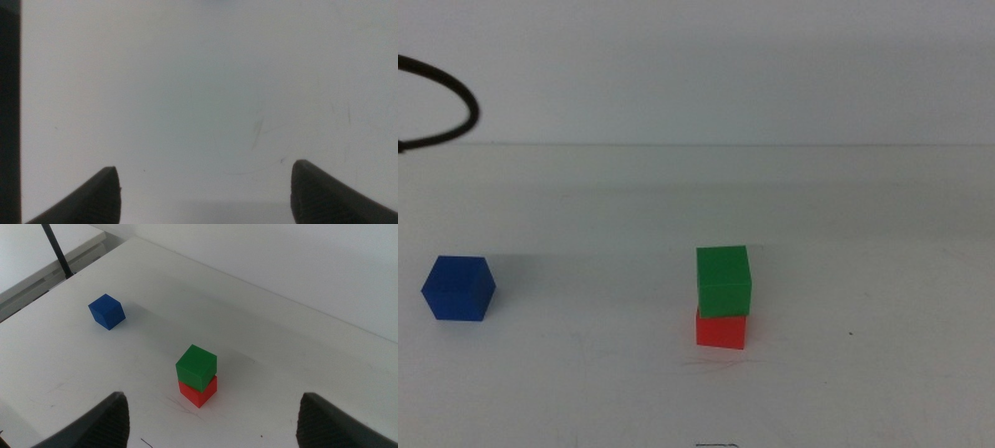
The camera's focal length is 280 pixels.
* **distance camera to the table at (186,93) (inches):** 12.1
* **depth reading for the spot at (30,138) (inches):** 12.3
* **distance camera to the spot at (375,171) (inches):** 11.8
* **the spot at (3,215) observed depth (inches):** 12.3
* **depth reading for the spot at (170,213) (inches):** 12.2
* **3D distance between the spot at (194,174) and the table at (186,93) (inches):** 3.5
